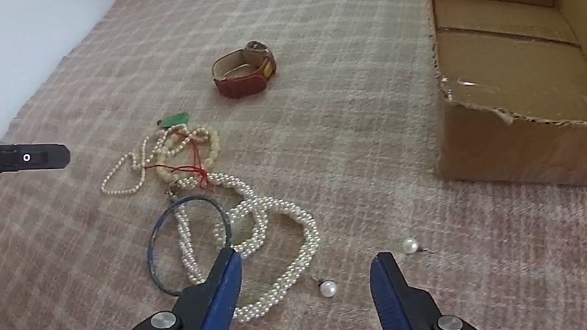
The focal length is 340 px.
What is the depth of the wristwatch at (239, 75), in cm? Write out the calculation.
Physical size: about 5.6 cm
Opposite edges: (217, 87), (273, 57)
Size in the image = sqrt((273 - 217)^2 + (87 - 57)^2) = 64 px
Depth = focal length * physical size / size in the image = 340 * 5.6 / 64 = 29.7 cm
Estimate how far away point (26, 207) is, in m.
0.293
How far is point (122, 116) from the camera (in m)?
0.330
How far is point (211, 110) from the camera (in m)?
0.293
